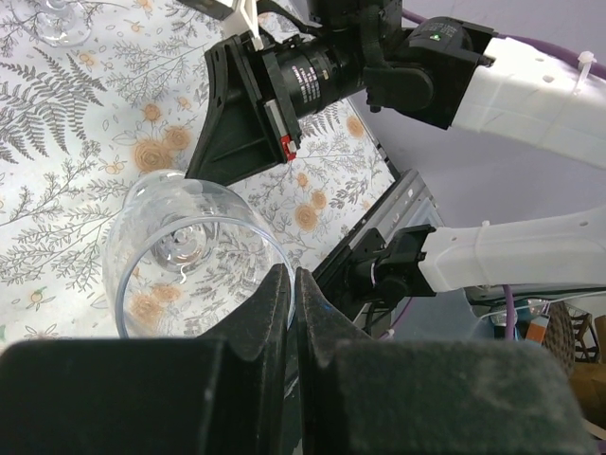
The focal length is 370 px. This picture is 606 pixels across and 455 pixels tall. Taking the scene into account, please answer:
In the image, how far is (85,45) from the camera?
395mm

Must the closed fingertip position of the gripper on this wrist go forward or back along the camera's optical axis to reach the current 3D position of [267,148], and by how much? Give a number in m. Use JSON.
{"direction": "forward", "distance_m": 0.154}

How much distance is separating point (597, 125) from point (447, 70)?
10.8 cm

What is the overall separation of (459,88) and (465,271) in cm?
20.9

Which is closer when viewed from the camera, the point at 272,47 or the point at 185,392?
the point at 185,392

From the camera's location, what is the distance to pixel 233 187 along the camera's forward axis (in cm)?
46.9

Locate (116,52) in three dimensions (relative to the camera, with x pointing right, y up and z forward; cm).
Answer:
(-20.1, 20.0, 41.4)

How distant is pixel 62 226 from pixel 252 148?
20.0cm

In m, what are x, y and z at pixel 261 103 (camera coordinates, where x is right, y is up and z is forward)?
(-0.026, 0.097, 0.282)

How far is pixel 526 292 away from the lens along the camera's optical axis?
2.306 ft

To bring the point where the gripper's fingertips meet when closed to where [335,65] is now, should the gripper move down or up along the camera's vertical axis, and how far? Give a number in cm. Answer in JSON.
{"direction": "up", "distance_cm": 15.2}

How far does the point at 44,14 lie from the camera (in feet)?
1.225

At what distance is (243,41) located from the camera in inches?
10.77

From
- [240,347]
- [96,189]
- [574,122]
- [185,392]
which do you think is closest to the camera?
[185,392]

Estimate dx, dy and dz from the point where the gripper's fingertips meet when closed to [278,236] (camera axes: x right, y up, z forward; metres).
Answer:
(-0.021, 0.011, 0.348)

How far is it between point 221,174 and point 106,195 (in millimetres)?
152

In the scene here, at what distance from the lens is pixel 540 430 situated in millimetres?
29

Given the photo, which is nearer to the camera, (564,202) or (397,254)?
(397,254)

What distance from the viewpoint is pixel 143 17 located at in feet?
1.454

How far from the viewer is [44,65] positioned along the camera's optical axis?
14.39 inches

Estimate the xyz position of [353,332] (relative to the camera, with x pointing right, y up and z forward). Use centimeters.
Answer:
(1.3, -2.3, 8.3)

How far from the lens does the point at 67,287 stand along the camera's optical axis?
33.8 centimetres

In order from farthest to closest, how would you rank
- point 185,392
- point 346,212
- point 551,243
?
point 346,212 > point 551,243 > point 185,392

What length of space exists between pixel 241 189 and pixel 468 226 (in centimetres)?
49.1

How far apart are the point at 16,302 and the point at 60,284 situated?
34mm

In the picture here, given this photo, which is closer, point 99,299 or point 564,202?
point 99,299

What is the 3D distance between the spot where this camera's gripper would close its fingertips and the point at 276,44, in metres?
0.222
